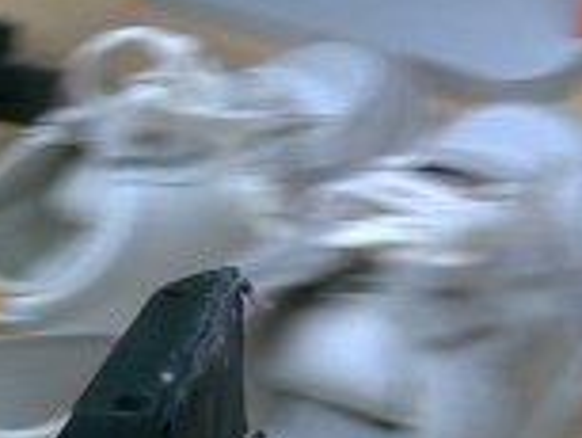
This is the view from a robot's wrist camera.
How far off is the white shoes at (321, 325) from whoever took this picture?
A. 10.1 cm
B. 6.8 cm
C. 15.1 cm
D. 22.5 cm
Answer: C
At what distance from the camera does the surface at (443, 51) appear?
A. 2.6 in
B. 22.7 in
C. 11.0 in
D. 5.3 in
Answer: C
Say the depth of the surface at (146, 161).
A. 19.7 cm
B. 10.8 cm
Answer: A
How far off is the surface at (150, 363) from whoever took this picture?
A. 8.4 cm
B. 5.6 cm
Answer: A
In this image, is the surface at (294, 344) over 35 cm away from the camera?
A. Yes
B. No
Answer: B
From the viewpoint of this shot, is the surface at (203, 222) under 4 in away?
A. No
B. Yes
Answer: A
